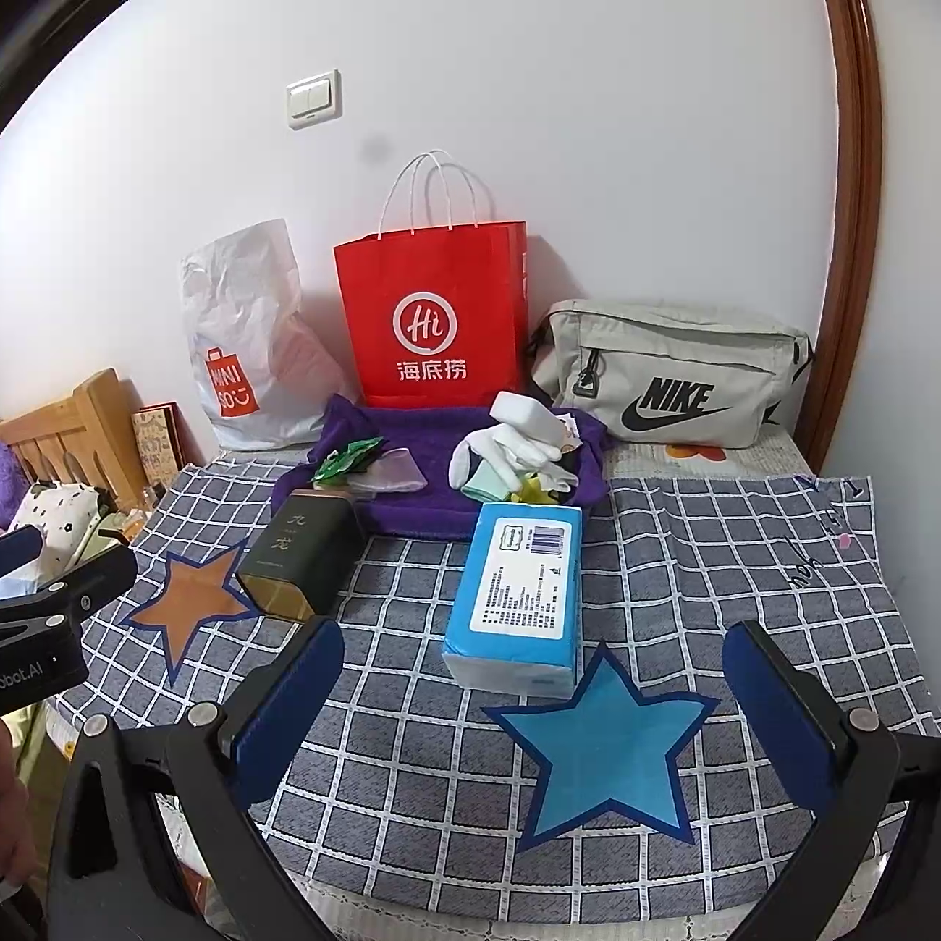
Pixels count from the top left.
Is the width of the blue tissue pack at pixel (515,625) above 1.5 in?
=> yes
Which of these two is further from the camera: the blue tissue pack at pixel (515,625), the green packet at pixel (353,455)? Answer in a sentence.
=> Comparing how far the blue tissue pack at pixel (515,625) and the green packet at pixel (353,455) are from the camera, the farther is the green packet.
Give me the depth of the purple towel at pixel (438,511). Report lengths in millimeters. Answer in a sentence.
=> Looking through the camera, the purple towel at pixel (438,511) is about 419 mm away.
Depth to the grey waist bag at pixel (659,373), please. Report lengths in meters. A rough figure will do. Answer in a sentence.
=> From where the picture was taken, the grey waist bag at pixel (659,373) is about 0.52 m away.
